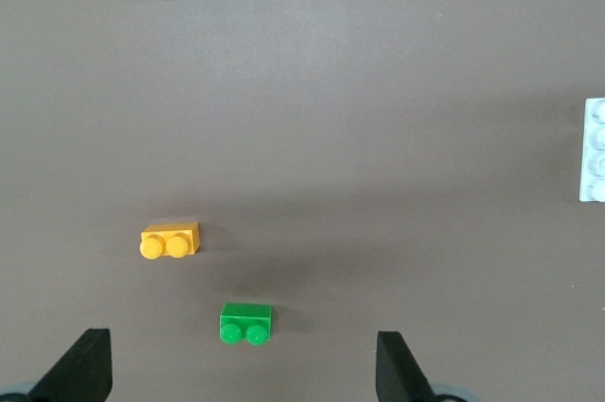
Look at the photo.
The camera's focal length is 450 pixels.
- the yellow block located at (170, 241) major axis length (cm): 6.9
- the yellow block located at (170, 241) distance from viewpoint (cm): 52.8
